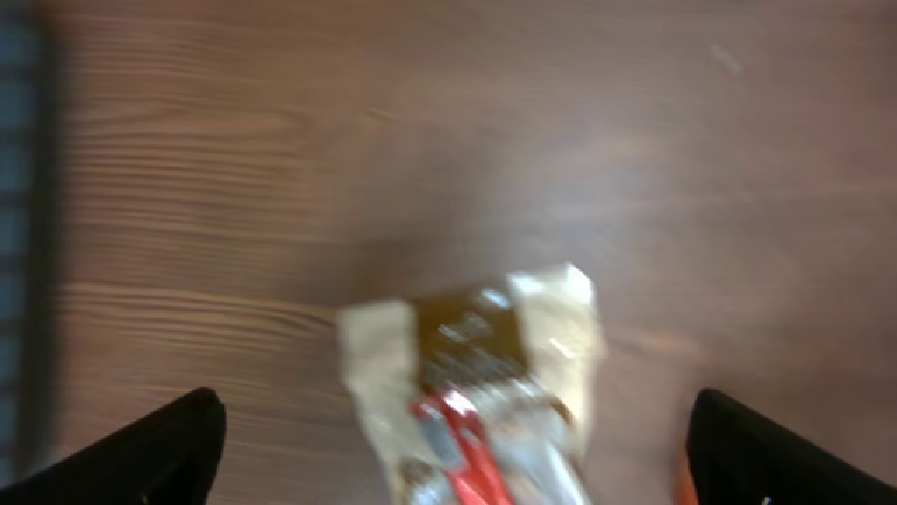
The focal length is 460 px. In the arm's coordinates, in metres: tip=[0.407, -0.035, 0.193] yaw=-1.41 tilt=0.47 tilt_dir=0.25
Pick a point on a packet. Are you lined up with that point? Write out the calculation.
Packet: pixel (471, 359)
Where the gripper would land: (462, 310)
Gap right in the image ≈ 0.006 m
Gap up in the image ≈ -0.027 m
Image right, in the arm's axes = (cos(yaw), sin(yaw)) = (cos(-1.41), sin(-1.41)) = (0.160, -0.987)
Image up, in the arm's axes = (-sin(yaw), cos(yaw)) = (0.987, 0.160)
Move = gap right · image right + gap up · image up = 0.006 · (0.160, -0.987) + (-0.027) · (0.987, 0.160) = (-0.026, -0.010) m
New position = tip + move = (0.407, -0.035) + (-0.026, -0.010) = (0.381, -0.045) m
Length of the move = √((-0.026)² + (-0.010)²) = 0.028 m
Lined up (within 0.02 m)? 0.028 ≥ 0.02, so no
